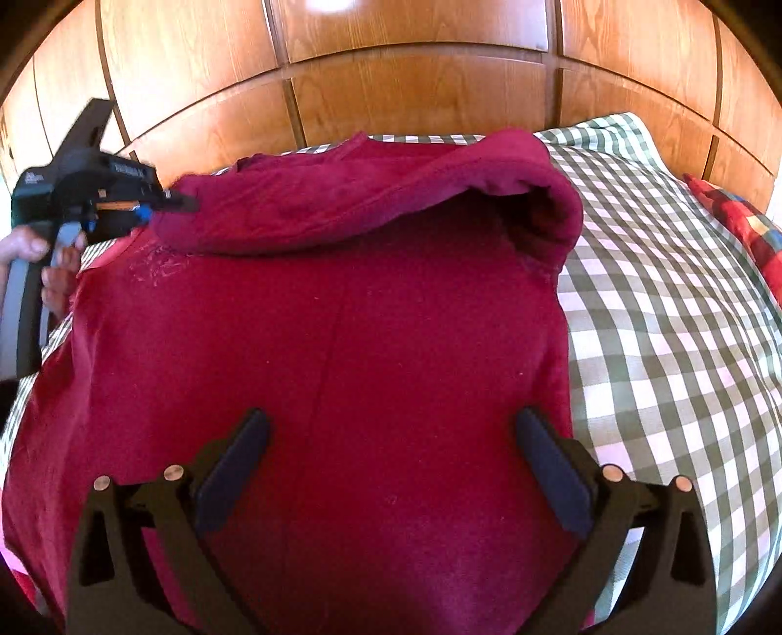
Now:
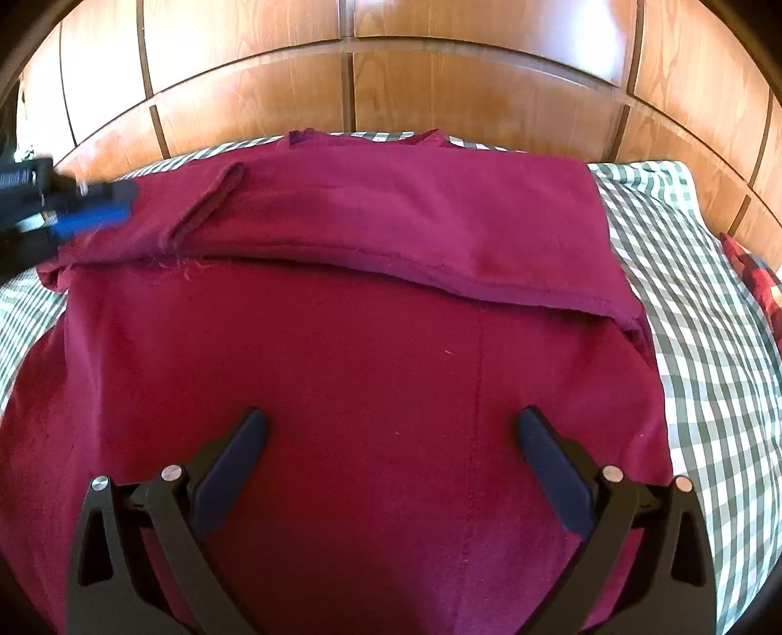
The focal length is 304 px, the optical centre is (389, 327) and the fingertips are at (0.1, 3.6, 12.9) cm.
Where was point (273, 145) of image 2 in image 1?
[226, 172]
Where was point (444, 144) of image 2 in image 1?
[367, 144]
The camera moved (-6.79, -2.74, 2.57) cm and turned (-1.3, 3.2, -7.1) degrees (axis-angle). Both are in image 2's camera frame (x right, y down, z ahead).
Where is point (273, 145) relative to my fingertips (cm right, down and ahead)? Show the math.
Same point in image 1: (226, 172)
Lens distortion: too large to triangulate
Depth ≈ 23.3 cm
Right of the camera ≈ -10.9 cm
Down from the camera ≈ -17.1 cm
From the fingertips = (right, down, depth) - fingertips = (-10.9, -17.1, 23.3) - (0.1, 3.6, 12.9) = (-11.0, -20.7, 10.4) cm
Between the fingers? no
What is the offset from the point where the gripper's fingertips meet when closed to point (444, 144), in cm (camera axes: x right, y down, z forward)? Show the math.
Same point in image 1: (367, 144)
Lens distortion: too large to triangulate
Depth ≈ 23.9 cm
Right of the camera ≈ 5.0 cm
Down from the camera ≈ -16.8 cm
From the fingertips = (right, down, depth) - fingertips = (5.0, -16.8, 23.9) - (0.1, 3.6, 12.9) = (4.9, -20.4, 11.0) cm
Between the fingers? no
